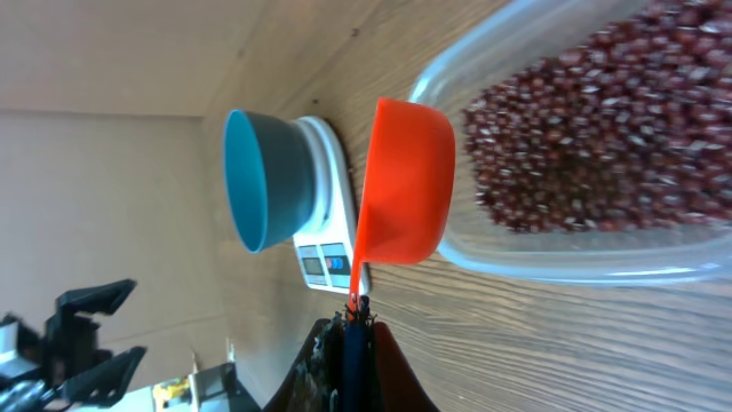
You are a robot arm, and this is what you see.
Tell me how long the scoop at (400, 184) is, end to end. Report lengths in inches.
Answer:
2.3in
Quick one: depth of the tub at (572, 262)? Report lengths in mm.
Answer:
145mm
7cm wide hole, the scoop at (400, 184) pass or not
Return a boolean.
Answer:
true
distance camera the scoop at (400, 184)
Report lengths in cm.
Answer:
12.1cm
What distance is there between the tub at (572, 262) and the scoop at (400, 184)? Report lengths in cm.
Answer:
8.0cm
